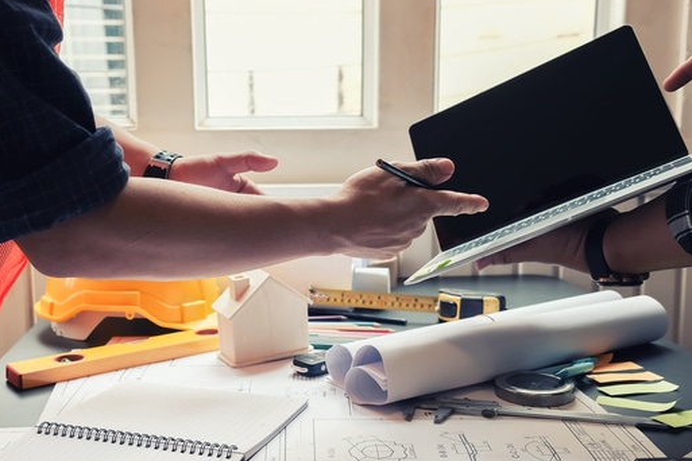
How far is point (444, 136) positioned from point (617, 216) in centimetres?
25

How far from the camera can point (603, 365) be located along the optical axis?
108 centimetres

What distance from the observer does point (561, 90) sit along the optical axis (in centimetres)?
109

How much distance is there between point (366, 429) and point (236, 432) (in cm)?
14

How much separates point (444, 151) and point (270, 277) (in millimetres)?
291

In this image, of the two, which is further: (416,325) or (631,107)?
(416,325)

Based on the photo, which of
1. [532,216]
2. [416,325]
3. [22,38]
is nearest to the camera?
[22,38]

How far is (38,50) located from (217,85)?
1.24 m

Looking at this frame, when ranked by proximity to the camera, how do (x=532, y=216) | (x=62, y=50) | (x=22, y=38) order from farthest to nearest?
1. (x=62, y=50)
2. (x=532, y=216)
3. (x=22, y=38)

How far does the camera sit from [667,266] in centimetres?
99

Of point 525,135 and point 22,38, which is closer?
point 22,38

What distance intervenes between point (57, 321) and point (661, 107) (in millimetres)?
924

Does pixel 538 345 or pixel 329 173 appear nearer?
pixel 538 345

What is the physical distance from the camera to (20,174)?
0.68 meters

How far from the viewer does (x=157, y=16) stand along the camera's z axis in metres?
1.76

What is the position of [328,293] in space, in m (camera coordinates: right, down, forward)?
(-0.03, 0.11, 1.40)

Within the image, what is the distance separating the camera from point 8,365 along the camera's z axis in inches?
40.3

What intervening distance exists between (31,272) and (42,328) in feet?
1.28

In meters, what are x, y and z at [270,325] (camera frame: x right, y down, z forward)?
(-0.10, 0.13, 1.10)

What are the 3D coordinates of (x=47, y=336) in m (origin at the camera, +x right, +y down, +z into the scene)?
(-0.48, 0.17, 1.25)

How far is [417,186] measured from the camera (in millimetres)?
951

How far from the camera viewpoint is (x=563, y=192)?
41.5 inches

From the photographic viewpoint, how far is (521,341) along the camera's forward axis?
1027 millimetres
